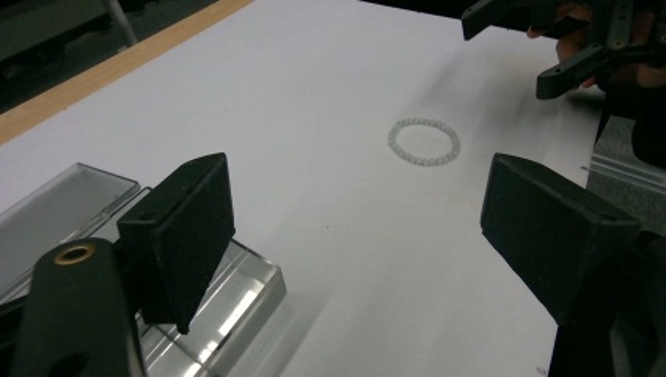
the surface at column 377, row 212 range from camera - 0.27 metres
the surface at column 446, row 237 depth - 0.26 metres
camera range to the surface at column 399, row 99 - 0.37 metres
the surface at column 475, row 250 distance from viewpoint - 0.25 metres
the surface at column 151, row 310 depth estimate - 0.07 metres
